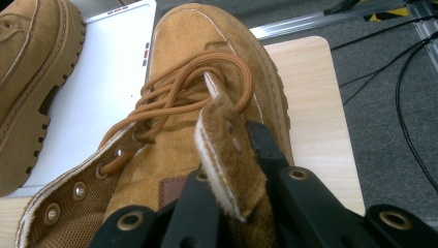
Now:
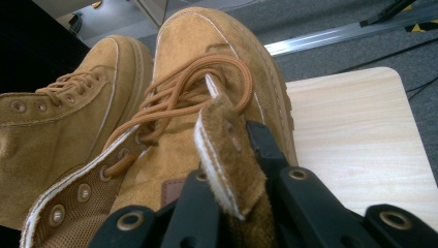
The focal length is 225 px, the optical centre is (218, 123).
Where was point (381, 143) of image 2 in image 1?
[307, 103]
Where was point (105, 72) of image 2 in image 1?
[18, 21]
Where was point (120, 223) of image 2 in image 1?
on the gripper
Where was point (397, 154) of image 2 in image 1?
[319, 113]
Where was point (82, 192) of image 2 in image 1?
moved
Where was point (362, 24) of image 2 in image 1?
[325, 13]
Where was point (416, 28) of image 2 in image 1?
[373, 18]
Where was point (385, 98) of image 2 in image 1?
[314, 64]
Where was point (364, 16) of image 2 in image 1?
[327, 5]
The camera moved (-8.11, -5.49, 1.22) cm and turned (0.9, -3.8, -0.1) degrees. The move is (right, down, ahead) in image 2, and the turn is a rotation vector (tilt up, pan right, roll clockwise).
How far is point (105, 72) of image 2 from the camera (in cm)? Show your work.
Same point in image 1: (18, 21)
Lens distortion: small
Corrected for the turn = (18, 21) rotated by (-0.9, 3.8, 0.1) degrees = (45, 30)
Parallax in x = 45 - 105 = -60 px
Pixels from centre = 45 - 218 = -173 px
Depth = (focal length · move right - pixels from centre · move ahead) / parallax = (225 · (-8.11) - (-173) · 1.22) / (-60) = (-1824.75 - (-211.06)) / (-60) = -1613.69 / (-60) = 26.9 cm
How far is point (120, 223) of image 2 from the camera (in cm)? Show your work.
Same point in image 1: it moves with the camera, so can't triangulate
Depth by eye ≈ 5.8 cm
